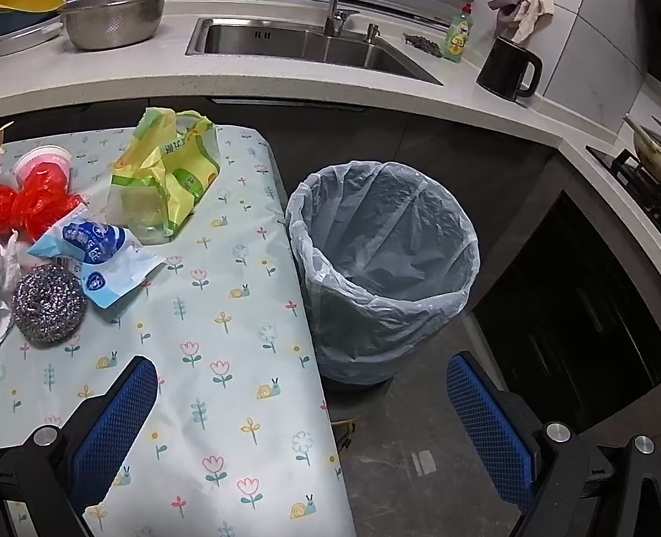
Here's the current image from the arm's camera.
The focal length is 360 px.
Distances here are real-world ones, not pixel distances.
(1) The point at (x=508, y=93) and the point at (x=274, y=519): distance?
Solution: 1.067 metres
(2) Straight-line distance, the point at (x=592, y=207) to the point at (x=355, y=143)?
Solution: 0.653 metres
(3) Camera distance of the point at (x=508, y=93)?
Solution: 0.833 metres
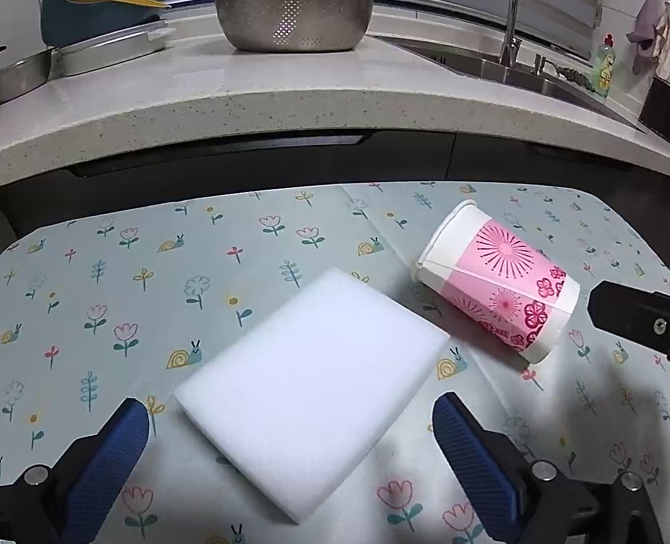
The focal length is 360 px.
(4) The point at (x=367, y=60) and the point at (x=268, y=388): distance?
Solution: 0.437 metres
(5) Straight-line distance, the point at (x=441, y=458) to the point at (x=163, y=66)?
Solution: 0.531 metres
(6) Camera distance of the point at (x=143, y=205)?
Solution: 0.300 metres
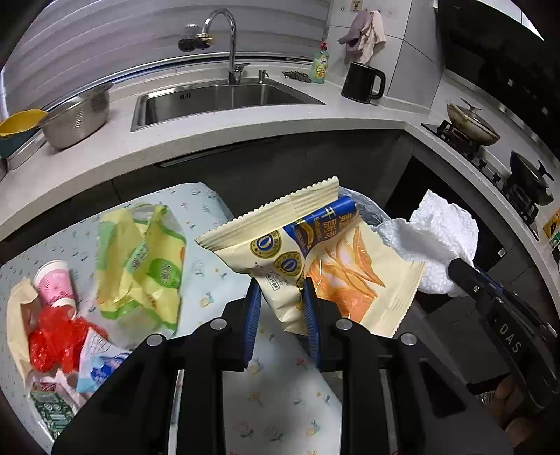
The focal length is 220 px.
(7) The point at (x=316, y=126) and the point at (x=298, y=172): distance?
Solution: 0.158 metres
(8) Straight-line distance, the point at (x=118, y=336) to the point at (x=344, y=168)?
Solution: 0.788 metres
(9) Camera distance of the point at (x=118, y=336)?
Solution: 0.149 metres
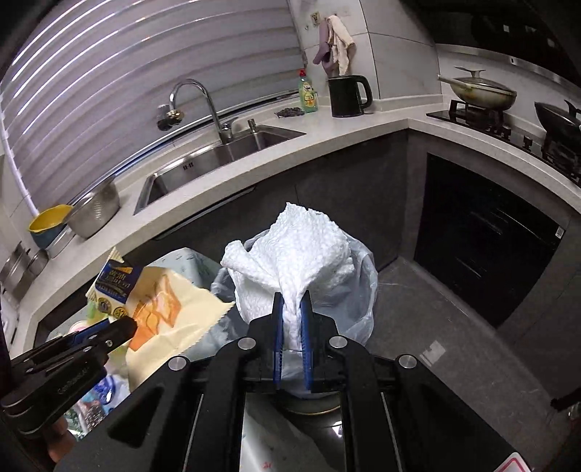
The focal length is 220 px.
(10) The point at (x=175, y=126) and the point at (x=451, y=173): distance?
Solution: 1.166 metres
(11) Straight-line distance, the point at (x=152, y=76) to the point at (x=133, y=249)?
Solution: 0.819 metres
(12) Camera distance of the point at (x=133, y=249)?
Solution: 0.464 metres
